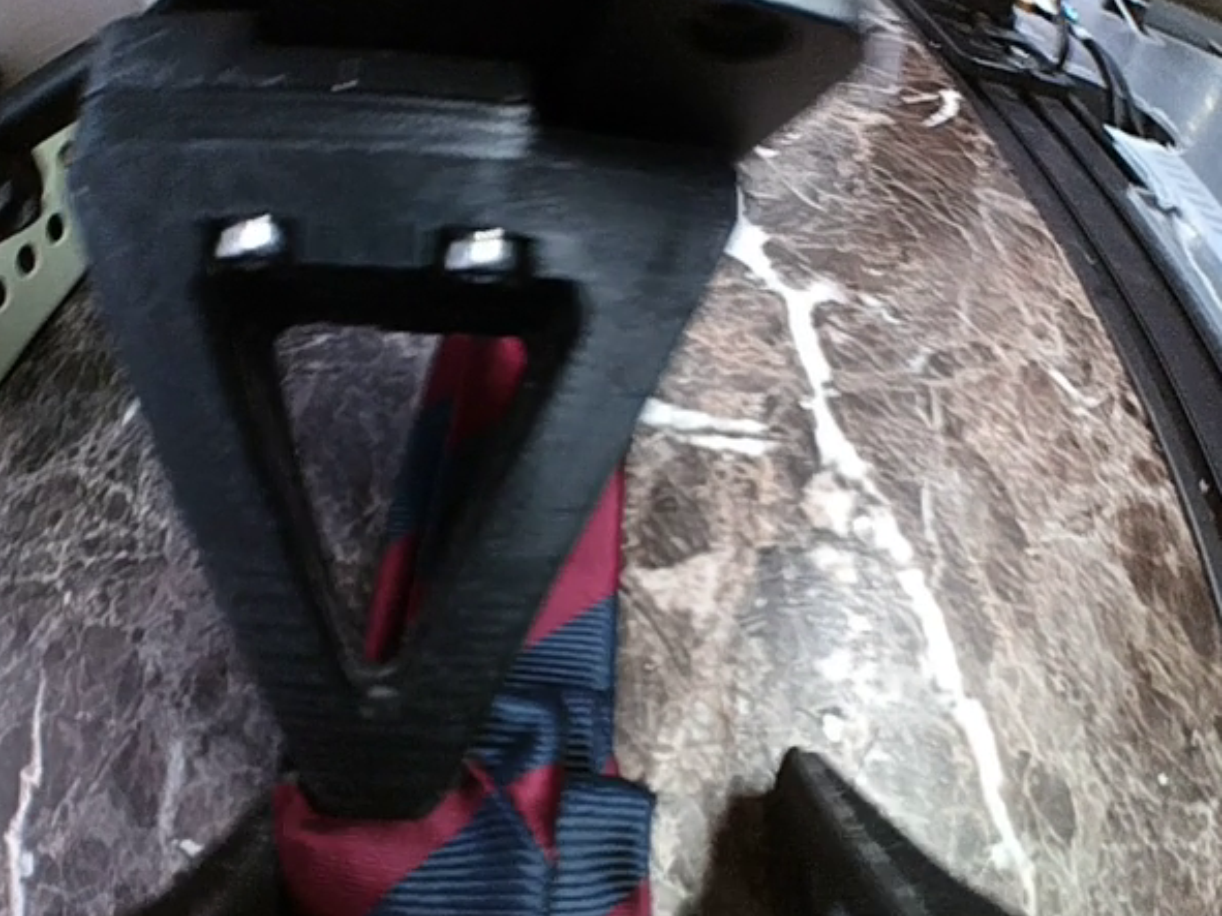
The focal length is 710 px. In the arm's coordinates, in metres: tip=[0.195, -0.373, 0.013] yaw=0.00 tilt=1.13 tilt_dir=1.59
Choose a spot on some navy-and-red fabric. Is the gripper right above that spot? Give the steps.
Navy-and-red fabric: at (540, 834)
Where the gripper would land: (559, 800)
Offset right in the picture ≈ -0.001 m
Offset up in the picture ≈ -0.008 m
Picture right, in the arm's axes = (cos(yaw), sin(yaw)) = (cos(0.00), sin(0.00)) = (1.000, 0.000)
Picture up, in the arm's axes = (-sin(yaw), cos(yaw)) = (0.000, 1.000)
Move = offset right × picture right + offset up × picture up = -0.001 × (1.000, 0.000) + (-0.008) × (0.000, 1.000) = (-0.001, -0.008) m
New position = tip + move = (0.195, -0.373) + (-0.001, -0.008) = (0.194, -0.381) m
Length of the move = √((-0.001)² + (-0.008)²) = 0.008 m
Lined up (within 0.02 m)? 0.008 < 0.02, so yes
